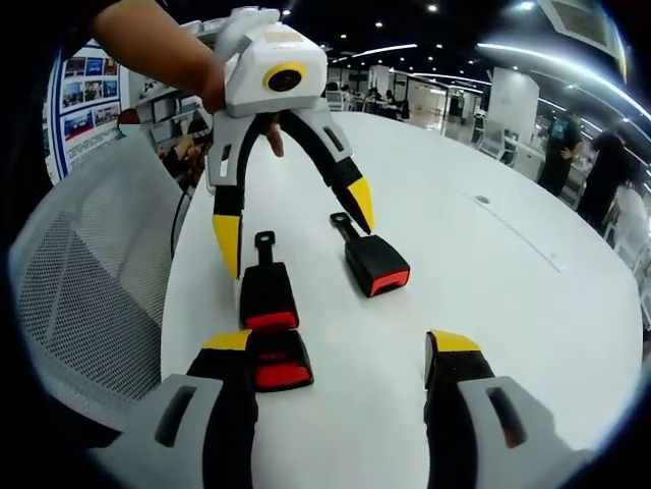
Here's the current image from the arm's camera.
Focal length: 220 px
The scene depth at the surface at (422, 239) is 31 cm.
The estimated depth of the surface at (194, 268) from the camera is 25 cm.
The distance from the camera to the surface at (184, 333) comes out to 17 cm.
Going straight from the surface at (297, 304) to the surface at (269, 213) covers 19 cm.
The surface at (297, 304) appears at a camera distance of 22 cm.
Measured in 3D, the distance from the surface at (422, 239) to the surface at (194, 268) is 33 cm.
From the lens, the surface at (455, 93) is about 407 cm away.
